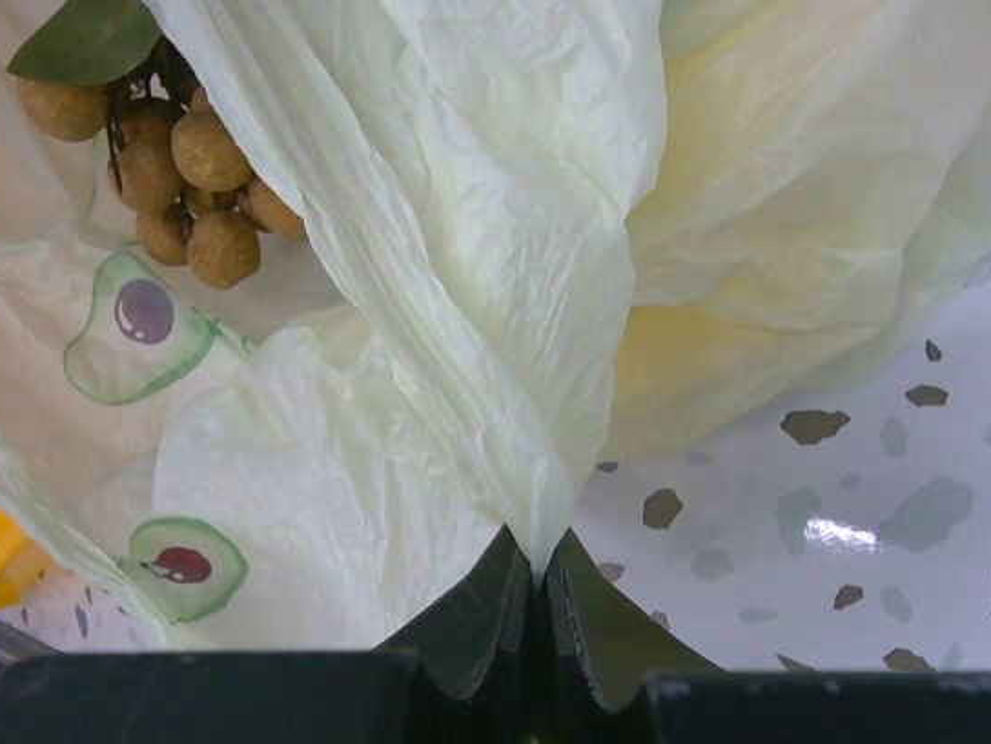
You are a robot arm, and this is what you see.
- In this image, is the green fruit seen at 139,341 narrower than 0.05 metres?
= Yep.
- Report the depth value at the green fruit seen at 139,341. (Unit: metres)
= 0.25
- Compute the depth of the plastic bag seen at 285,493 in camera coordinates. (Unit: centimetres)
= 22
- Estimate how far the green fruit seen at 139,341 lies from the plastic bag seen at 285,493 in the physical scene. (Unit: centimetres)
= 8
